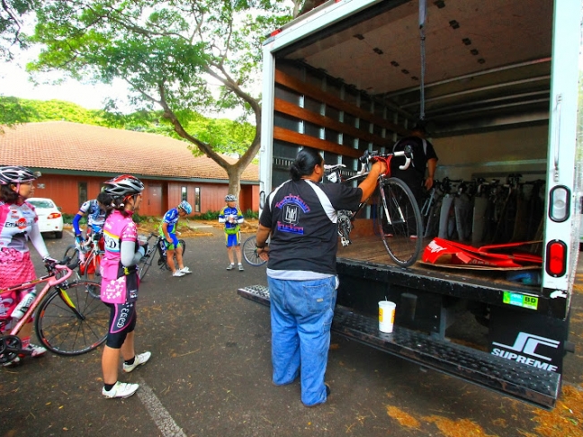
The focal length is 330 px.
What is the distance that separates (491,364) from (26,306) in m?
3.71

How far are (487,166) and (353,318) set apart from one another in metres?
5.68

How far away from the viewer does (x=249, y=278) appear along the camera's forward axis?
6529 millimetres

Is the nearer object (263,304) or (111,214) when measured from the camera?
(111,214)

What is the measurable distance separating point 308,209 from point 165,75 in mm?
11470

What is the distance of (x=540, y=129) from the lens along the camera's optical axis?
6140 mm

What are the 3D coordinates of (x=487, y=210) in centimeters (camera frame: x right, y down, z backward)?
(330, -13, -565)

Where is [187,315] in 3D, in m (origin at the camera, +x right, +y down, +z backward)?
(-1.43, 1.33, -4.50)

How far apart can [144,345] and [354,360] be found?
7.37ft

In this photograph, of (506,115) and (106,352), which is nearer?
(106,352)

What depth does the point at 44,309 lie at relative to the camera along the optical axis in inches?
121

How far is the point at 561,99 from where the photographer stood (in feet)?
6.23

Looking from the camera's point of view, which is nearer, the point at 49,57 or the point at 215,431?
the point at 215,431

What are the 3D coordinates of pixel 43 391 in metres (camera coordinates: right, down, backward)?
(-2.04, 1.42, -2.66)

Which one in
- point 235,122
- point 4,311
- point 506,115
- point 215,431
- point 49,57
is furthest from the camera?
point 235,122

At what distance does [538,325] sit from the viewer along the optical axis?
211cm

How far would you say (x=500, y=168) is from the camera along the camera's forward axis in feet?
22.1

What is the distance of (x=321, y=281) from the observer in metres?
2.40

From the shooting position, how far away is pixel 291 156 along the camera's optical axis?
4.08 metres

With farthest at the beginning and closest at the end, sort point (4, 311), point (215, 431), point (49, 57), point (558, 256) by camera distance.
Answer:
point (49, 57), point (4, 311), point (215, 431), point (558, 256)

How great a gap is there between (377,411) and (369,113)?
4577 millimetres

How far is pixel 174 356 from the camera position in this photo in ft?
10.9

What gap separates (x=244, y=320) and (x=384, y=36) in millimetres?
3867
